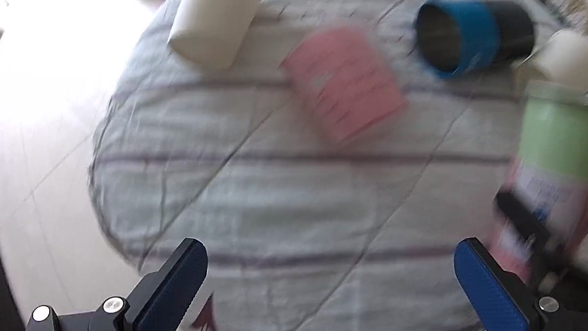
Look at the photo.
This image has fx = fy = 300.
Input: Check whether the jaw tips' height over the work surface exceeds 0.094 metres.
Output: no
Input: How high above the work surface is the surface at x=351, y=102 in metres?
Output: around 0.046 metres
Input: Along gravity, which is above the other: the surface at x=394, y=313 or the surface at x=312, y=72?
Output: the surface at x=312, y=72
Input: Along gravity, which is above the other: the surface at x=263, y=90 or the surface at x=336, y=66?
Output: the surface at x=336, y=66
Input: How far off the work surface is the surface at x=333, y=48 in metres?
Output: around 0.054 metres
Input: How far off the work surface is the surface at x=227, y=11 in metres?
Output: around 0.041 metres
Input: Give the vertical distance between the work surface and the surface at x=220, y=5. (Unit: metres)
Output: around 0.047 metres
